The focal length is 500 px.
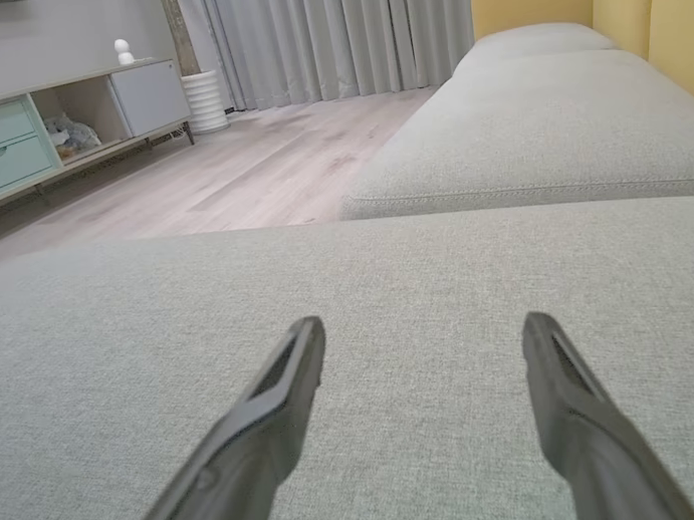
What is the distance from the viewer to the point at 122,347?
1.088ft

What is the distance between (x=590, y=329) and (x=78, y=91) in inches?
117.59

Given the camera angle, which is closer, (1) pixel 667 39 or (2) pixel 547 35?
(1) pixel 667 39

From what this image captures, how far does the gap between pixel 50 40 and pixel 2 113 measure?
32.33 inches

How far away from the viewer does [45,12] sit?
271.7 centimetres

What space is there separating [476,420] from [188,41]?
3597mm

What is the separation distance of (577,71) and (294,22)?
10.219ft

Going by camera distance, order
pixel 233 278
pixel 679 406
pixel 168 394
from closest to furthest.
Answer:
pixel 679 406, pixel 168 394, pixel 233 278

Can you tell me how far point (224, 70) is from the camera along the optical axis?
4.036 m

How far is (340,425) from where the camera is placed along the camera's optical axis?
0.737ft

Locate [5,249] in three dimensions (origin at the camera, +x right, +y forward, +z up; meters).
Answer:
(-1.254, 1.994, 0.034)

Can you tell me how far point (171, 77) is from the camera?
9.796 feet

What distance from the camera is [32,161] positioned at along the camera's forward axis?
2227 millimetres

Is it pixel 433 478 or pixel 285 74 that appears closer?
pixel 433 478

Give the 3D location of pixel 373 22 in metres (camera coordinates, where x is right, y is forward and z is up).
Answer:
(0.190, 3.549, 1.654)

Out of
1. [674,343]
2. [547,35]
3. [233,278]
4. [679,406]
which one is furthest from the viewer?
[547,35]

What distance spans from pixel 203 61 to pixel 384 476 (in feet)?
13.706

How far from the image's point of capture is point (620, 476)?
0.211 ft

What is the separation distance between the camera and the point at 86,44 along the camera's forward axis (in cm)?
292.5

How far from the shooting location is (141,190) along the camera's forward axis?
240.2cm

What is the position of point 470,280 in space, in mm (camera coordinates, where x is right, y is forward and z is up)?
(79, 308, -13)

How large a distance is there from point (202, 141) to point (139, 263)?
115.87 inches

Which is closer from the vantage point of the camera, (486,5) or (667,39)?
(667,39)
